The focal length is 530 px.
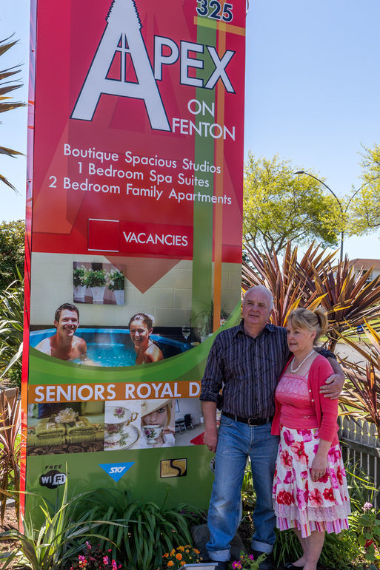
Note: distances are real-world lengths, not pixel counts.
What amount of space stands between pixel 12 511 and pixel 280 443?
9.02 ft

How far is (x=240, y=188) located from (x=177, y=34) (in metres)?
1.38

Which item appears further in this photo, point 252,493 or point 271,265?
point 271,265

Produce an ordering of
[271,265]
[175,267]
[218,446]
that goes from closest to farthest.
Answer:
[218,446] < [175,267] < [271,265]

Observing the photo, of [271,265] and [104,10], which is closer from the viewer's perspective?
[104,10]

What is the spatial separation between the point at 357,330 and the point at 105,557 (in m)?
3.08

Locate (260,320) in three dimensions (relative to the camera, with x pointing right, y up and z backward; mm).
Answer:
(497, -252, -3742)

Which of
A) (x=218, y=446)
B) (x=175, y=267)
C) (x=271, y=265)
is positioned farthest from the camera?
(x=271, y=265)

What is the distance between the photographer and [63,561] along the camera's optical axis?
11.6 ft

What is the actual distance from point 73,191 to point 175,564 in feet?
9.16

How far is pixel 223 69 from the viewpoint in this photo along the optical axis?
4.70m

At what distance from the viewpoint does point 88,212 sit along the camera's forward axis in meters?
4.18

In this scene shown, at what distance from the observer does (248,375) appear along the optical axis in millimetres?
3702

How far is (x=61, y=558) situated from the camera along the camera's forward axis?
3.54m

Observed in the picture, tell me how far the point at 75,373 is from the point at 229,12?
3376 millimetres

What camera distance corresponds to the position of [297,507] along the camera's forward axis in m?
3.43

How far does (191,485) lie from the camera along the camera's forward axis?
14.6 feet

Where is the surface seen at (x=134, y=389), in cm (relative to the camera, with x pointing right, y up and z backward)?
(-45, -85, -429)

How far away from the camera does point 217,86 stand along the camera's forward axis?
4688mm

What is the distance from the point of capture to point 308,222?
109ft

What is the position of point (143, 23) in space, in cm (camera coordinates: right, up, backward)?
(-38, 213, -440)

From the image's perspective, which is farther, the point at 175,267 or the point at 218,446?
the point at 175,267

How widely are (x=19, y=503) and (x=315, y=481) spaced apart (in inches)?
89.4
